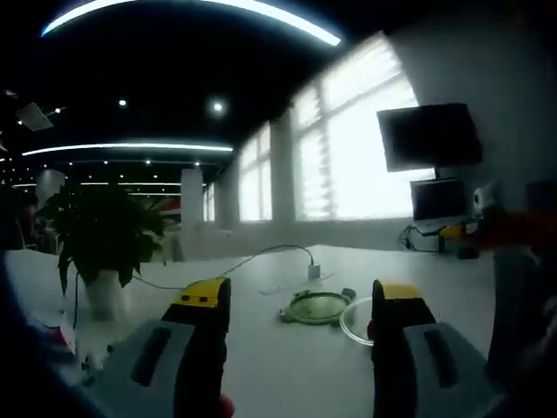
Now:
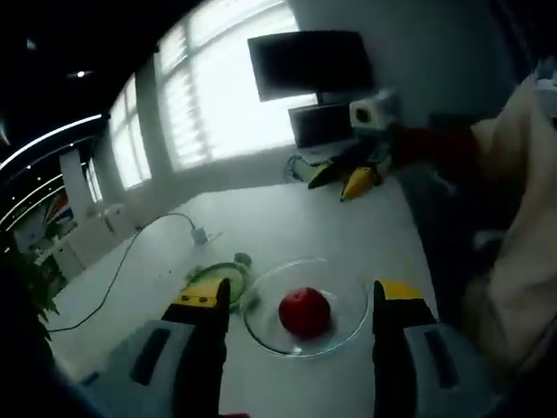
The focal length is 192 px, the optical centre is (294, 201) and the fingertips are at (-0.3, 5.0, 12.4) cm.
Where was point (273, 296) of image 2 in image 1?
[365, 318]
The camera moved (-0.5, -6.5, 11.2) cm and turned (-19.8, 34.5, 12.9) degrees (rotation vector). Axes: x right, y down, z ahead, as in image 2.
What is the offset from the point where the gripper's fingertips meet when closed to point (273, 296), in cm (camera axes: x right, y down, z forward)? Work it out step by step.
In image 1: (365, 318)
Lens distortion: too large to triangulate
Estimated depth ≈ 30.2 cm
Right of the camera ≈ -3.6 cm
Down from the camera ≈ 16.5 cm
Offset = (right, down, depth) - fingertips = (-3.6, 16.5, 30.2) - (-0.3, 5.0, 12.4) = (-3.3, 11.5, 17.8) cm
Between the fingers? no
